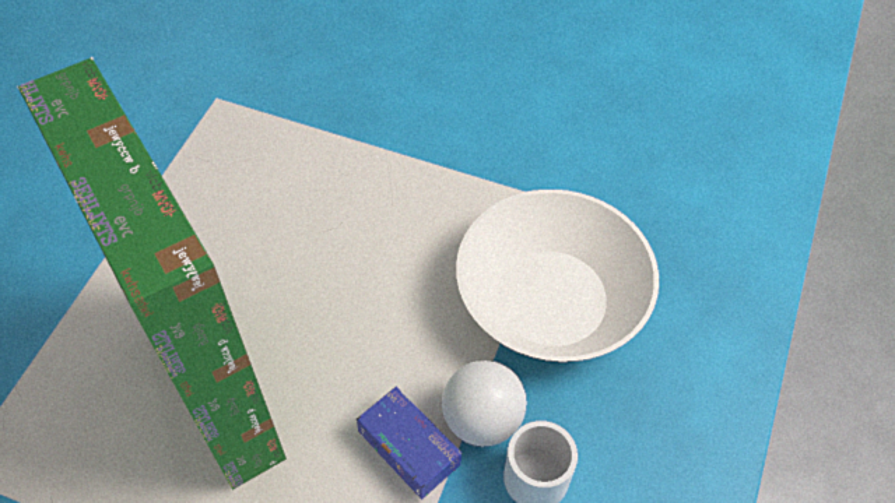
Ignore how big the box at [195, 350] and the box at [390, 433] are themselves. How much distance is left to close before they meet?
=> 2.0 inches
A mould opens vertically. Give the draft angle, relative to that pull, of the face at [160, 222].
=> 90 degrees
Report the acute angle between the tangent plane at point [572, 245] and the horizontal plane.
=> 51 degrees
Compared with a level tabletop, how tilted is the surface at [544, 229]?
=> 52 degrees
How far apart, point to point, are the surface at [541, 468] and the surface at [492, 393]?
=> 2.8 inches
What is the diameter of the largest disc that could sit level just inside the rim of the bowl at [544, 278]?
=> 5.5 inches
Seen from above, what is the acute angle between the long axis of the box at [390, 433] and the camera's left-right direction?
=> 47 degrees
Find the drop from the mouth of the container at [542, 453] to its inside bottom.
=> 1.6 inches
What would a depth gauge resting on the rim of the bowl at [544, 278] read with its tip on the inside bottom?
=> 1.5 inches
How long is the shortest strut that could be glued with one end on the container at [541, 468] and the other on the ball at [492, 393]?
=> 0.2 inches
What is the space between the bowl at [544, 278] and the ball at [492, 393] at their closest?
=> 0.5 inches
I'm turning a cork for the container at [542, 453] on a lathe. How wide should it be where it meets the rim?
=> 1.5 inches
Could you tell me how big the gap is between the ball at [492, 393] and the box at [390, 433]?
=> 0.2 inches
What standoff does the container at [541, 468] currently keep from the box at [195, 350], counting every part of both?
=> 5.8 inches
